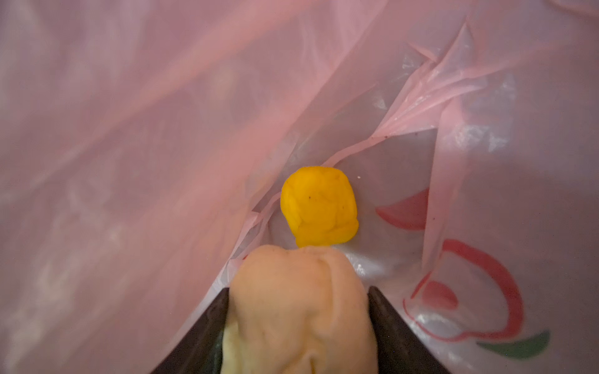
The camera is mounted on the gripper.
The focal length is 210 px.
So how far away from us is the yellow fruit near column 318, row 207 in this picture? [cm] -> 16.3
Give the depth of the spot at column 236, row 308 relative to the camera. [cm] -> 9.1
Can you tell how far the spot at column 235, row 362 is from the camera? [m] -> 0.080
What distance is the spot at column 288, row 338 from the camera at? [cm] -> 8.3
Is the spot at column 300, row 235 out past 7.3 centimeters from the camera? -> yep
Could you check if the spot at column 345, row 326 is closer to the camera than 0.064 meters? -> nope
